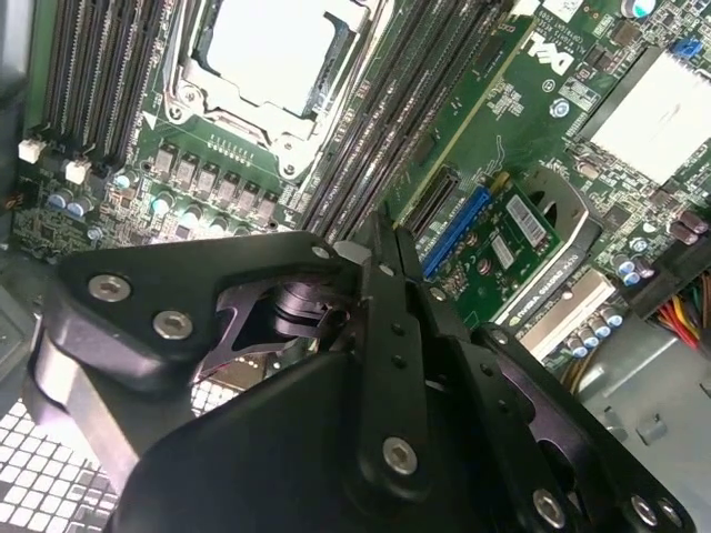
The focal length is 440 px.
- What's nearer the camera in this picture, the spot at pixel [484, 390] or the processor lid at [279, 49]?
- the spot at pixel [484, 390]
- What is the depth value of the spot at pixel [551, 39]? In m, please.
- ~0.177 metres
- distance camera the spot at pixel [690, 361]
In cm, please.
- ~21.3 centimetres
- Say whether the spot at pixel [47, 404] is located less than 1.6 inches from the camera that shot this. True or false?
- false
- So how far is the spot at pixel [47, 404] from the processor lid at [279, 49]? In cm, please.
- ~15.1 centimetres
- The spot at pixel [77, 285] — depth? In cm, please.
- ~7.0 centimetres
